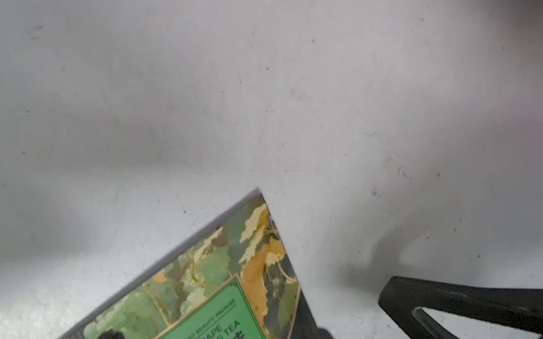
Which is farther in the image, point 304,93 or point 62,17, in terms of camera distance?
point 304,93

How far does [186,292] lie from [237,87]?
67mm

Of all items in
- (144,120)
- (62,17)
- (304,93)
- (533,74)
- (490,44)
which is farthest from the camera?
(533,74)

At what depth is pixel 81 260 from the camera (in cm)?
11.1

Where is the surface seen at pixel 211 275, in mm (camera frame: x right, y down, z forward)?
(-22, 34, 140)

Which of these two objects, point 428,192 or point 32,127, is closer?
point 32,127

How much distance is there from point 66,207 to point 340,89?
4.12 inches

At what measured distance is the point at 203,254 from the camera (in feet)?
0.45

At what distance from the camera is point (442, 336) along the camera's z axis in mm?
174

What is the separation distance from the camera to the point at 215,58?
120 millimetres

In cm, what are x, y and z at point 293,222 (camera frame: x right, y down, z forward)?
(0.7, 1.8, 15.7)

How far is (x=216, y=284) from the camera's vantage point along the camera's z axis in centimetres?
14.2

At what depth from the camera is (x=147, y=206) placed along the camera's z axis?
0.391ft

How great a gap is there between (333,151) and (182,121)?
0.07m

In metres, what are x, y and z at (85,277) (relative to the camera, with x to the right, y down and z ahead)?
(-0.055, 0.030, 0.113)

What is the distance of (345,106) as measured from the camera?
0.16 m

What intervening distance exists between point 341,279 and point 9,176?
0.14m

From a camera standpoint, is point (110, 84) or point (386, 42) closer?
point (110, 84)

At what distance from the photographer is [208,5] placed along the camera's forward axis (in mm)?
114

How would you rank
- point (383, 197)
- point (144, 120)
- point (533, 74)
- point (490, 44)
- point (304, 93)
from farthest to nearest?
point (533, 74) → point (490, 44) → point (383, 197) → point (304, 93) → point (144, 120)

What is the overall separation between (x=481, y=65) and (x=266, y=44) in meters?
0.12

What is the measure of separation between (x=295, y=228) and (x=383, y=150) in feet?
0.17

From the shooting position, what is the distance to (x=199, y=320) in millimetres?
142
